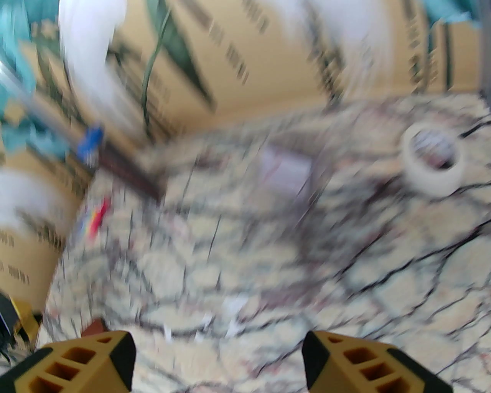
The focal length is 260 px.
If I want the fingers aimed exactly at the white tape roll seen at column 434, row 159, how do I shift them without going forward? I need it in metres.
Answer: right by 0.325 m and up by 0.009 m
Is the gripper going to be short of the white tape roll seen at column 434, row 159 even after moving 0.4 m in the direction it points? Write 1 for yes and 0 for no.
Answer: 0
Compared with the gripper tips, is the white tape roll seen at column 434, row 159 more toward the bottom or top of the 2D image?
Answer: top
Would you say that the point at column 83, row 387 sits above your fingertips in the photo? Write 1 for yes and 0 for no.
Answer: 0
